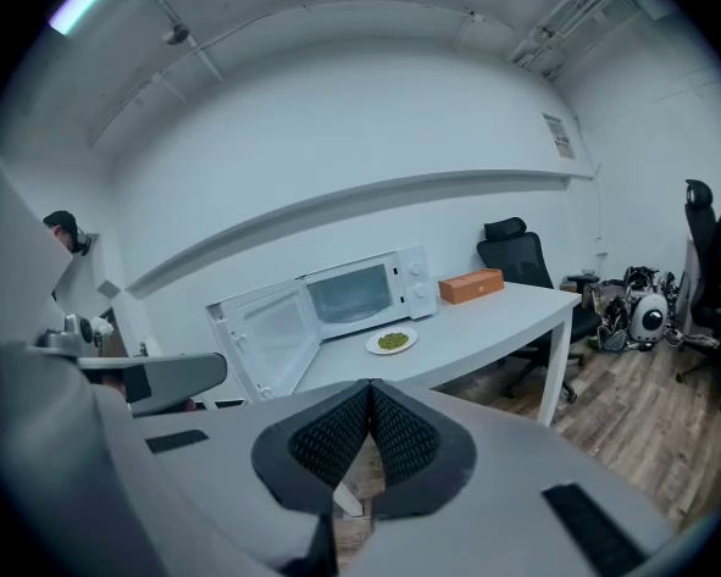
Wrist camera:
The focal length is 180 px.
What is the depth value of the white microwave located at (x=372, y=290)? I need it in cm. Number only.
89
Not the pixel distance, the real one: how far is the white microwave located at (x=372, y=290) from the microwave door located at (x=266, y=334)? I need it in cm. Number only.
58
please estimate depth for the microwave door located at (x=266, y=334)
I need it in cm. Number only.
37
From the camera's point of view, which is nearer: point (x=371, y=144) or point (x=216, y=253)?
point (x=371, y=144)
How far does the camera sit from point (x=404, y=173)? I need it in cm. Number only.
109
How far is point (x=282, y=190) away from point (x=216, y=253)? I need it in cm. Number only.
74
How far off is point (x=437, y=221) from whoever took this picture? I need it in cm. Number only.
127
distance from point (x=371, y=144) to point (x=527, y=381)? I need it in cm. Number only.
192
